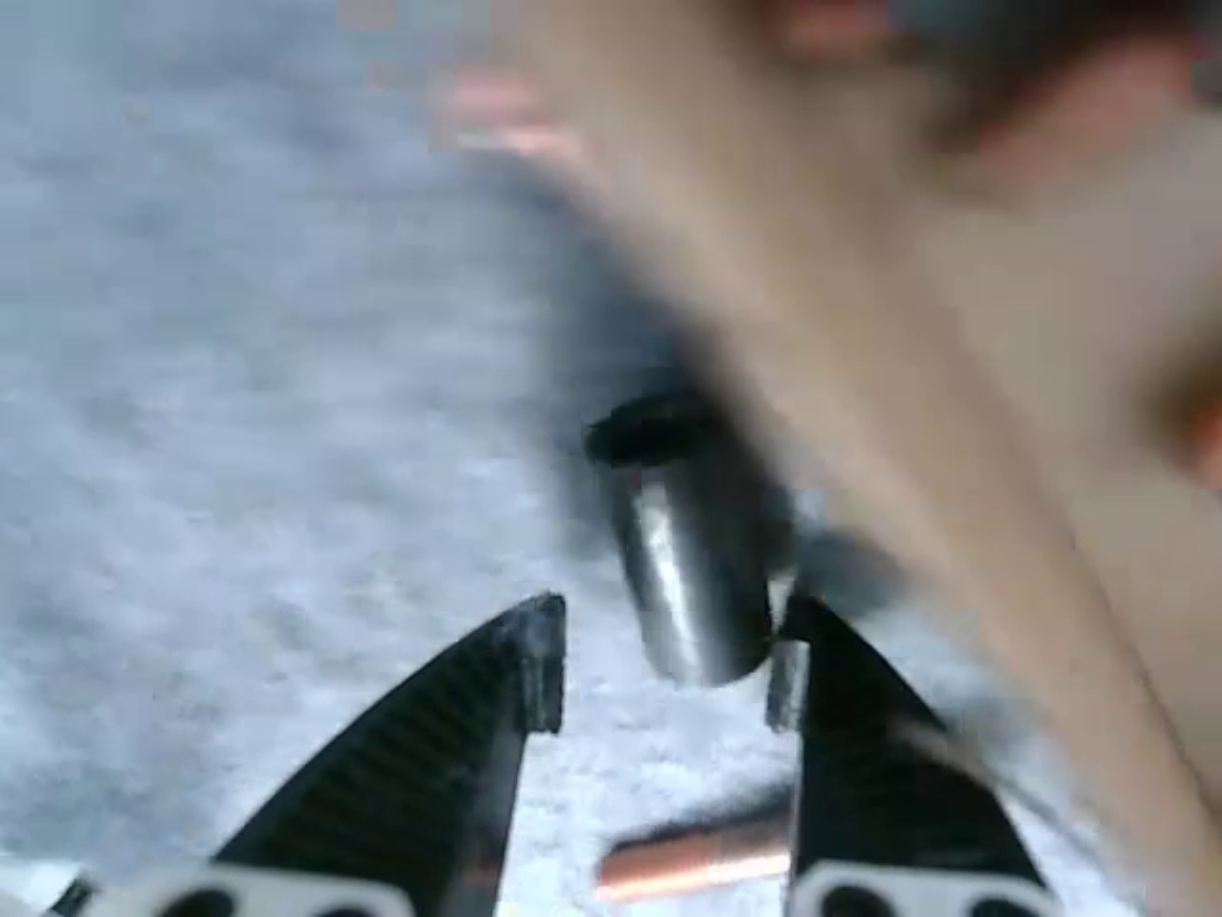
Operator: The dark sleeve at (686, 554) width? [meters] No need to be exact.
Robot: That'd be about 0.02m.
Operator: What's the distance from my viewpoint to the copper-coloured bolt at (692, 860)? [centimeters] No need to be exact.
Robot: Estimated at 15cm.
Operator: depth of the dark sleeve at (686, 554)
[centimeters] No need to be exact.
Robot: The depth is 10cm.
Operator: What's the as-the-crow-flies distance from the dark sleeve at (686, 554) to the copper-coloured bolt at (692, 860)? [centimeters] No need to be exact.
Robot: It's about 8cm.
